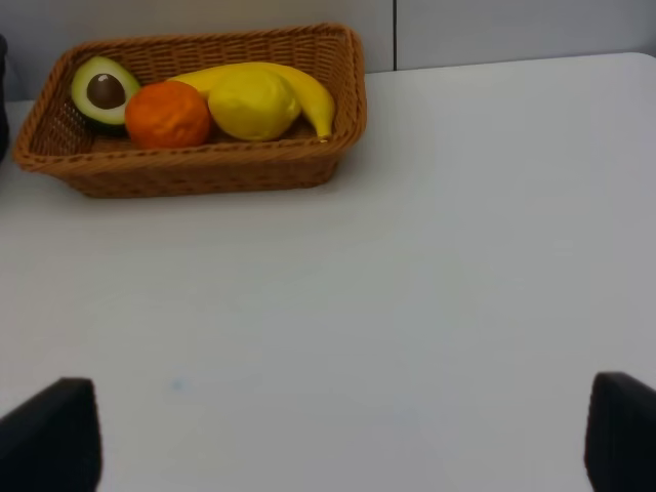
In this image, the depth of the orange-tan basket at pixel (206,169) is roughly 51.4 cm.
To reach the orange-tan basket at pixel (206,169), the hand has to go left.
